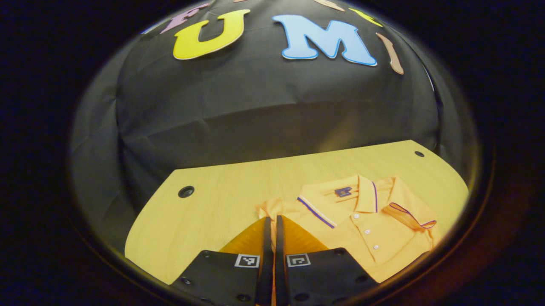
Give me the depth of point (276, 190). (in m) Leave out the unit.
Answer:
0.303
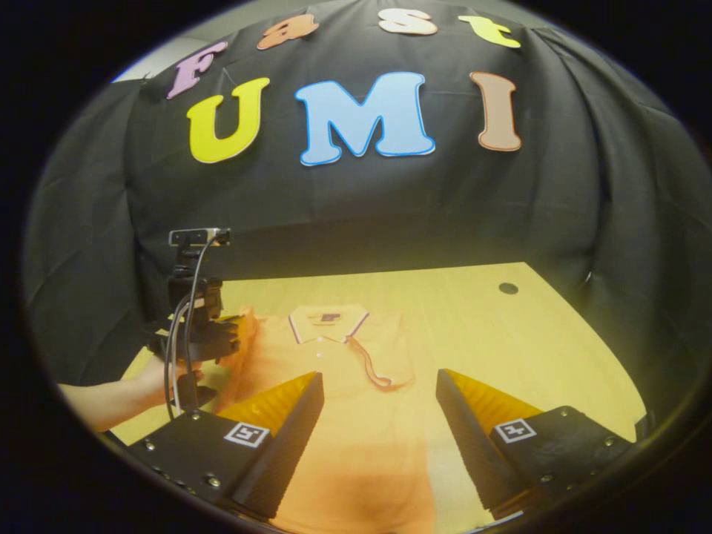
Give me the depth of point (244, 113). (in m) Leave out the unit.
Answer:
0.493
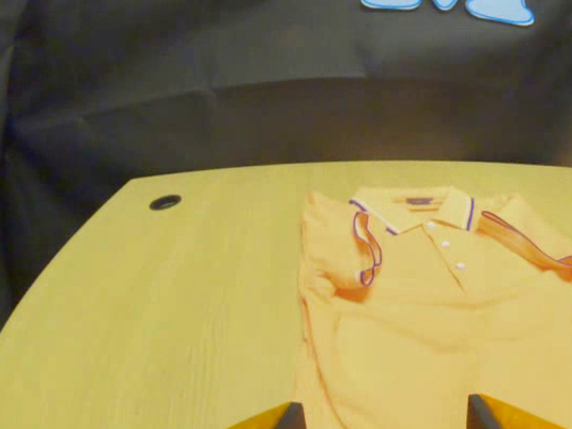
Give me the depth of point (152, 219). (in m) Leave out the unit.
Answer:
0.517
